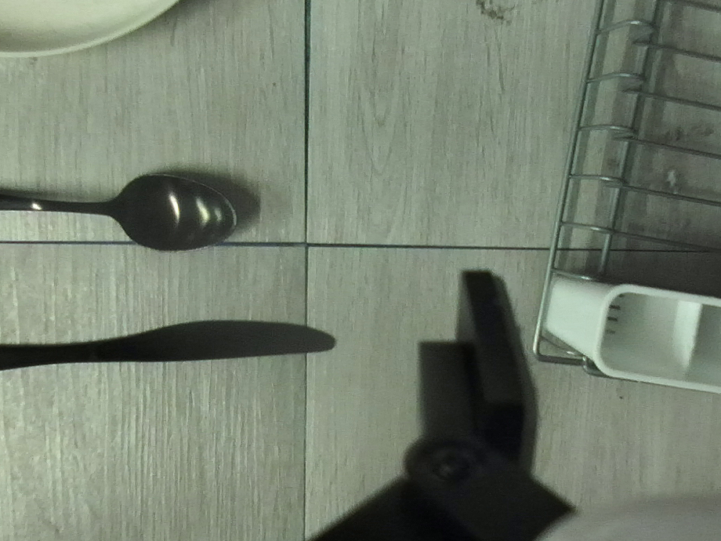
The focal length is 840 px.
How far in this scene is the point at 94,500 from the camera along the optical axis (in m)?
0.48

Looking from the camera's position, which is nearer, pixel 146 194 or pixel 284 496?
pixel 146 194

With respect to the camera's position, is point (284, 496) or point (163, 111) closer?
point (163, 111)

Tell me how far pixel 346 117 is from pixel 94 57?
0.14 metres

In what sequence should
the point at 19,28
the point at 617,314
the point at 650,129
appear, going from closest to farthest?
1. the point at 617,314
2. the point at 19,28
3. the point at 650,129

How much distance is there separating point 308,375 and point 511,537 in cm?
39.1

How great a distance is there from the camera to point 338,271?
0.48m

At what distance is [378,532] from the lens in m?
0.10

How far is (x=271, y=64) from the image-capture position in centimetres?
45.9

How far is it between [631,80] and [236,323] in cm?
26.3

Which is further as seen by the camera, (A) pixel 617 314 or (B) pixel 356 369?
(B) pixel 356 369

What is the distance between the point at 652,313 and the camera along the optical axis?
401 millimetres

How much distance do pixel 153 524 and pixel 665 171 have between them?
14.08 inches

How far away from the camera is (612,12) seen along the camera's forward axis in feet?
1.55

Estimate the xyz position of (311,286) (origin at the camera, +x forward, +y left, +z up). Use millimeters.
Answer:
(475, 27, -9)

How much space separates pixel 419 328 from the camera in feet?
1.59

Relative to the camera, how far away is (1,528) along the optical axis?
1.553 feet

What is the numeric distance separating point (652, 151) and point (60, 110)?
327 millimetres

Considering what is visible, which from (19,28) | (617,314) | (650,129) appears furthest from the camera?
(650,129)

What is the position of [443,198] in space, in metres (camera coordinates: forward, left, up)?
(0.477, -0.047, 0.040)

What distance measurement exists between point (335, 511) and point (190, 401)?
0.349 ft

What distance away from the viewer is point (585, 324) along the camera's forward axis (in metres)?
0.41

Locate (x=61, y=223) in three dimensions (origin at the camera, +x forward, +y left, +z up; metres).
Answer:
(0.458, 0.159, 0.025)
